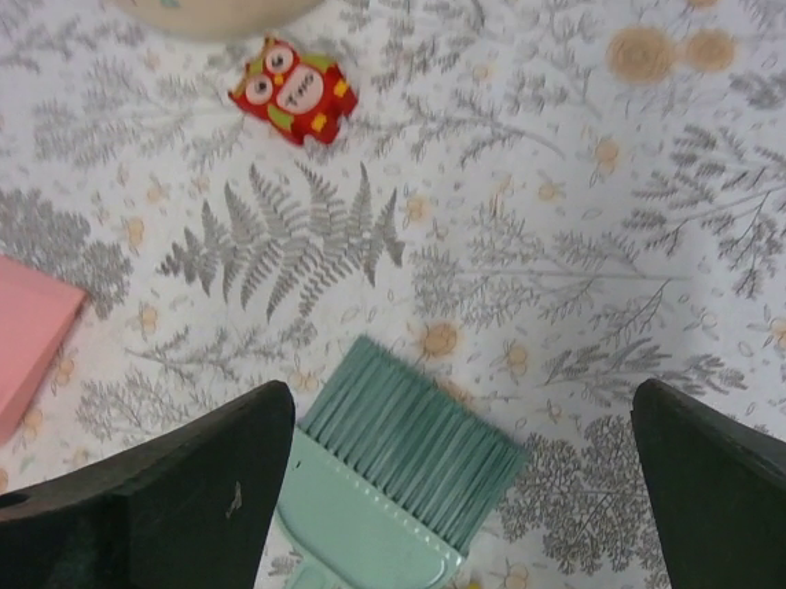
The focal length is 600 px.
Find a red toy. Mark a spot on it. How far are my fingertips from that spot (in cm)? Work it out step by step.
Where the fingertips would meet: at (461, 394), depth ≈ 14.9 cm
Red toy: at (294, 94), depth ≈ 36.0 cm
Ahead = object depth - fingertip depth = 36.0 - 14.9 = 21.1 cm
Right of the fingertips ≈ -10.2 cm
Down from the fingertips ≈ -15.6 cm
Distance = √(ahead² + right² + down²) = √(21.1² + (-10.2)² + (-15.6)²) = 28.2 cm
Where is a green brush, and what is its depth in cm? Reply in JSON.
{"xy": [404, 468], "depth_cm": 32.8}
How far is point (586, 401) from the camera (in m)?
0.324
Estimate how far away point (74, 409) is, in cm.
35.9
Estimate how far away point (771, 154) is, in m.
0.336
